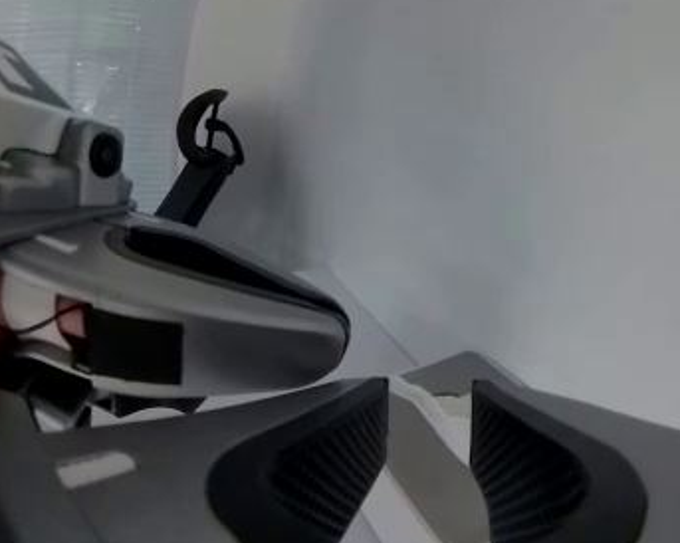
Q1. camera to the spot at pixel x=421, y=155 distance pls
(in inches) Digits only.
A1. 10.5

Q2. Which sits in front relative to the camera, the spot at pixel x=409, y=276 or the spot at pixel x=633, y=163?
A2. spot at pixel x=633, y=163

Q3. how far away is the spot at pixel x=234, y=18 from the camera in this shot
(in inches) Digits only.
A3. 31.3

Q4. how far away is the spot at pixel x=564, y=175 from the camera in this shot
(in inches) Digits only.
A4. 5.6

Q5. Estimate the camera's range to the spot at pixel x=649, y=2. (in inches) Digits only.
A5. 2.6

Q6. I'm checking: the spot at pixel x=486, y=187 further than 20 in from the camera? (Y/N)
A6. N.

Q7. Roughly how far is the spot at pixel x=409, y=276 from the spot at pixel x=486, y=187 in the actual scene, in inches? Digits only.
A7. 5.2

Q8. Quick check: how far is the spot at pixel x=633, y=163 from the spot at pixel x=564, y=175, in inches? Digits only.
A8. 1.7

